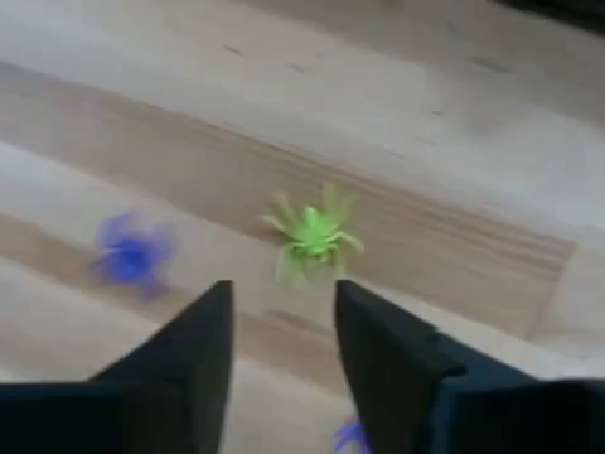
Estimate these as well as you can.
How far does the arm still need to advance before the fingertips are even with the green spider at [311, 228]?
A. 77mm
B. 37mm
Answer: B
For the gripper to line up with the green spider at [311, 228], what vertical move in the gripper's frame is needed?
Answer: up by 5mm
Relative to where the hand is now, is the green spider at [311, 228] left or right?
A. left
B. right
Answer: B
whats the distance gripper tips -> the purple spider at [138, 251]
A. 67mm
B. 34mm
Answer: A
